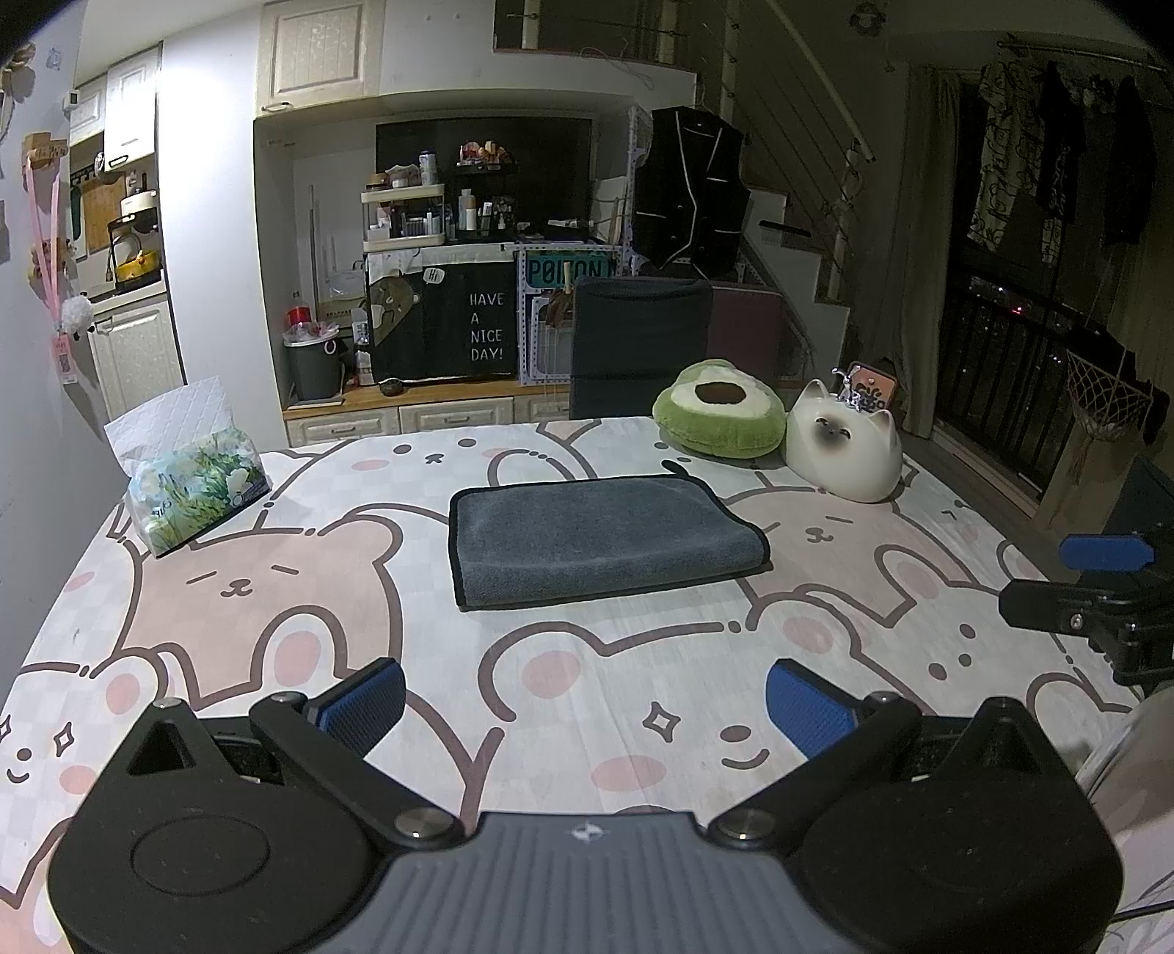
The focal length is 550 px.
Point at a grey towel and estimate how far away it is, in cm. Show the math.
Pixel: (523, 544)
Opposite edges: (449, 551), (755, 527)
Span in the image = sqrt((755 - 449)**2 + (551 - 527)**2) = 307 px
Physical span ~ 29.7 cm
Distance from the camera = focal length * physical span / span in the image = 550 * 29.7 / 307 = 53.2 cm
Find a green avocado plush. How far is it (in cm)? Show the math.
Pixel: (723, 412)
Opposite edges: (673, 384), (776, 447)
Span in the image = sqrt((776 - 673)**2 + (447 - 384)**2) = 121 px
Physical span ~ 15.7 cm
Distance from the camera = focal length * physical span / span in the image = 550 * 15.7 / 121 = 71.4 cm
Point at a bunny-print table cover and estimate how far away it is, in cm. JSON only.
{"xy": [621, 704], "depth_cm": 38.9}
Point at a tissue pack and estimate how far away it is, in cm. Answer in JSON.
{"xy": [189, 488], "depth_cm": 50.3}
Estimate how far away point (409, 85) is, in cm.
136.5
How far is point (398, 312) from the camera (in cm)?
199.5
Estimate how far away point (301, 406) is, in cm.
204.4
